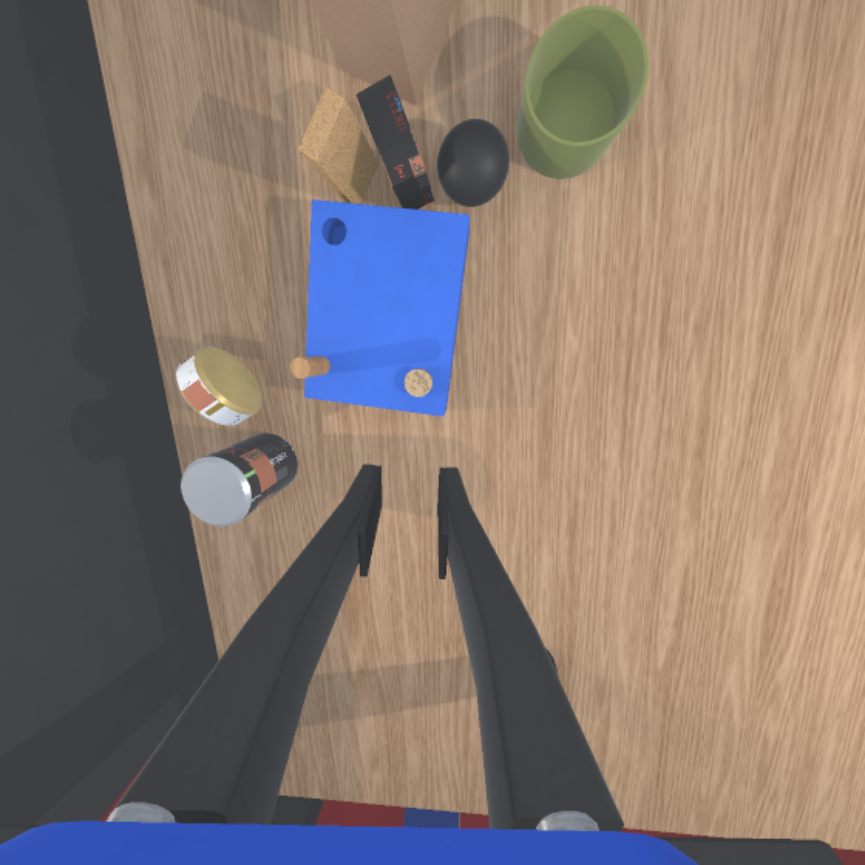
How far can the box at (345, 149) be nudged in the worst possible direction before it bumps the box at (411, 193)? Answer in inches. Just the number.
0.3
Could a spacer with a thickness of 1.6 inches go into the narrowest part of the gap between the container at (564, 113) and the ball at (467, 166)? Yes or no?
no
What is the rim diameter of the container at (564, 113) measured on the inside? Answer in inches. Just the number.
3.5
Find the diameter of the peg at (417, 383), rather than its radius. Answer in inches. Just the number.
1.1
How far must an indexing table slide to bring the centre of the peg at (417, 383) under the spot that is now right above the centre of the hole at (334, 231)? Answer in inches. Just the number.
6.6
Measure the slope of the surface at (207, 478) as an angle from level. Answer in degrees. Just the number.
0
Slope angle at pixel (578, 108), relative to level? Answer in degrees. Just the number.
0
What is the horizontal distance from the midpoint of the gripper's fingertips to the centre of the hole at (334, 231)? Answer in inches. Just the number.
7.5
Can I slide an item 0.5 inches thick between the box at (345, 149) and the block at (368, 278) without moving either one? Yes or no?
no
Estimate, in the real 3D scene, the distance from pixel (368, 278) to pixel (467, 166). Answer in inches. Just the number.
5.1
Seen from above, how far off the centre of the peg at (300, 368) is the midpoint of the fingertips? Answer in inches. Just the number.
5.6
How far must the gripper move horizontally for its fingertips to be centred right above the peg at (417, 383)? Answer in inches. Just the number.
1.4
